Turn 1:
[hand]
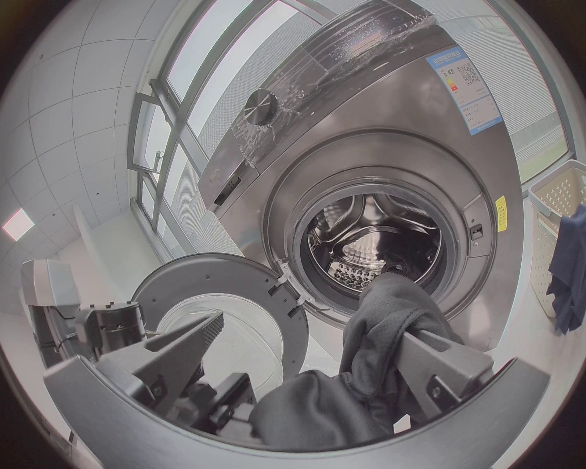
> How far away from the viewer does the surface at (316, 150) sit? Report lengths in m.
0.214 meters
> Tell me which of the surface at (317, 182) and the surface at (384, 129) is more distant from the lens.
The surface at (317, 182)
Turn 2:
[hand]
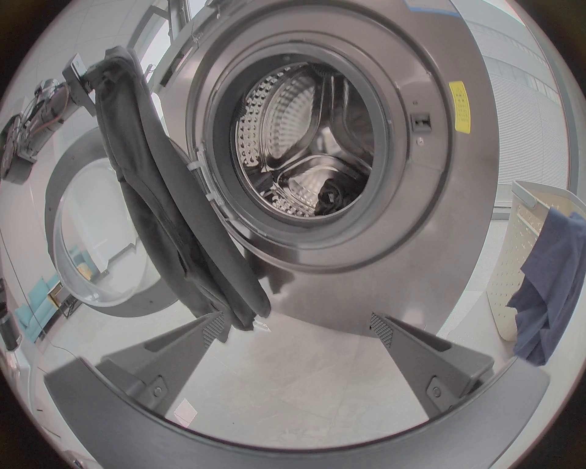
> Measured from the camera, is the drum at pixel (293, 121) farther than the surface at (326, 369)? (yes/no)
Yes
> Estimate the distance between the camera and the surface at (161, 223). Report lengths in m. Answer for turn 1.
2.604 meters
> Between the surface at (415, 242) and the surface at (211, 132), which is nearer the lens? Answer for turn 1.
The surface at (415, 242)
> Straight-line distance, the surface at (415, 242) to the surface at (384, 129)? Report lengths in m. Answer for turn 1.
0.443 meters
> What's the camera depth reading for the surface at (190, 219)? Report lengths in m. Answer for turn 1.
1.952 meters
